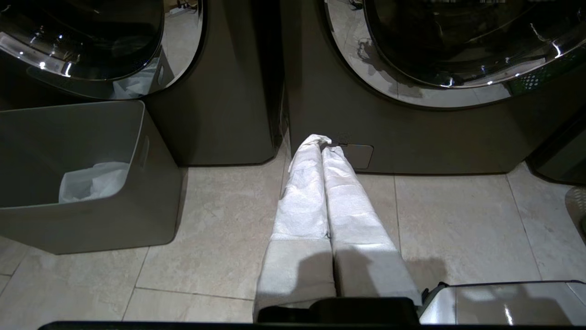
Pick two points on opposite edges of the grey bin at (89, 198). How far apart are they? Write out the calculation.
Real size ≈ 37.5 cm
Edge pixels: (82, 104), (94, 250)
Size in pixels = √((94 − 82)² + (250 − 104)²) = 146 px
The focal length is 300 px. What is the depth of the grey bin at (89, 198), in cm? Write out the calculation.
Depth = focal length × real size ÷ size in pixels = 300 × 37.5 ÷ 146 = 77.1 cm
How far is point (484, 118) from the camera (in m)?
0.691
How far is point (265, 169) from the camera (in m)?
0.946
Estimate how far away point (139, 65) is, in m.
0.626
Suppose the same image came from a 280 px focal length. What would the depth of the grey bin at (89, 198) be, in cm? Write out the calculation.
Depth = focal length × real size ÷ size in pixels = 280 × 37.5 ÷ 146 = 71.9 cm
